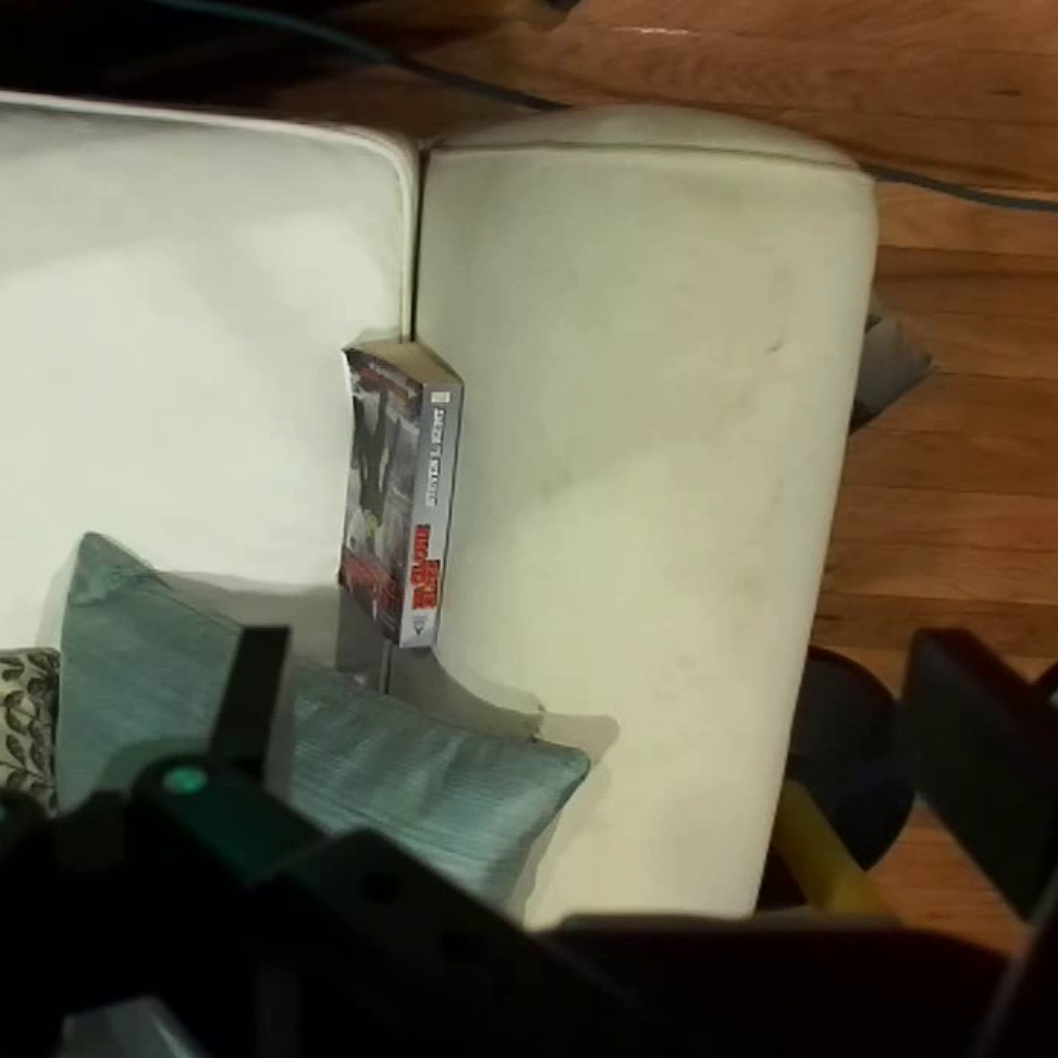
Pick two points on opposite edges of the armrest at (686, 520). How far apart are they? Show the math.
Physical size: about 20.5 cm
Opposite edges: (456, 511), (829, 527)
Apparent size = sqrt((829 - 456)^2 + (527 - 511)^2) = 373 px
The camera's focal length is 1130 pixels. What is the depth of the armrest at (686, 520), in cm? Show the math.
Distance = focal length * physical size / apparent size = 1130 * 20.5 / 373 = 62.1 cm
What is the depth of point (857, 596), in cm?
130.2
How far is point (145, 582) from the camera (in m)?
0.764
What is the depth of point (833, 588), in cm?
129.9
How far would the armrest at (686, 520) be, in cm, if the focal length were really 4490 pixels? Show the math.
Distance = focal length * physical size / apparent size = 4490 * 20.5 / 373 = 246.8 cm
